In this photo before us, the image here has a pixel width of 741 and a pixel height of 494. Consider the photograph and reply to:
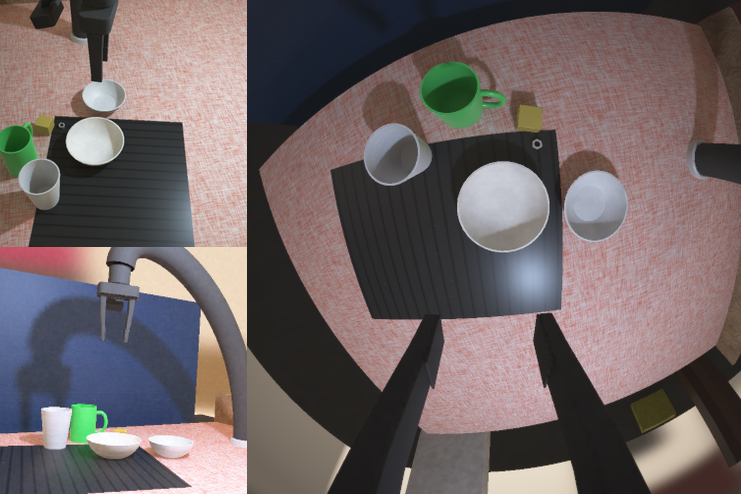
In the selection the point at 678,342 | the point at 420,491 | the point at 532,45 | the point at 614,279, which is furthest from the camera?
the point at 420,491

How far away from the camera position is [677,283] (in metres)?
0.46

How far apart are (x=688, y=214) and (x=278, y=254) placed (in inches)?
94.34

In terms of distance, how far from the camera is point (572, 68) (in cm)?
31.1

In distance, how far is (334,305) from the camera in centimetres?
48.8

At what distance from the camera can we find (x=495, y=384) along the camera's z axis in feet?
1.87

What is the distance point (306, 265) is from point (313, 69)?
0.52 meters

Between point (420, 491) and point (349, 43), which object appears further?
point (420, 491)

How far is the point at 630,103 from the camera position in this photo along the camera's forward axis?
32.8cm

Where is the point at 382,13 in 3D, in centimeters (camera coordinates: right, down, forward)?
(-23.4, -51.0, 26.3)

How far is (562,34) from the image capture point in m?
0.28

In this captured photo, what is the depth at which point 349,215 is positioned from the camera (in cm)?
40.6

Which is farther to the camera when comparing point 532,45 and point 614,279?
point 614,279

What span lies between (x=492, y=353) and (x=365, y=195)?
0.46 m

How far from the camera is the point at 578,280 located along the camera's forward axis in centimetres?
45.3

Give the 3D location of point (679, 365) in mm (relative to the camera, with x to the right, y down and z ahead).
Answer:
(720, 459, 592)

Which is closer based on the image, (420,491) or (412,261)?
(412,261)

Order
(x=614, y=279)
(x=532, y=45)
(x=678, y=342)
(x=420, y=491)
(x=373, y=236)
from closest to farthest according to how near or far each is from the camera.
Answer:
(x=532, y=45) < (x=373, y=236) < (x=614, y=279) < (x=678, y=342) < (x=420, y=491)

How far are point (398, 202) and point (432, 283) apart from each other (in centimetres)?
17.7

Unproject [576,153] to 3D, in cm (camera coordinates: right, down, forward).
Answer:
(14.9, -16.6, 36.8)

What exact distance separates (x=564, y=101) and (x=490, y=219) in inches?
10.09

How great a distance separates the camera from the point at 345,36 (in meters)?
0.27

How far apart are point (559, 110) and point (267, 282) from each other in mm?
2566
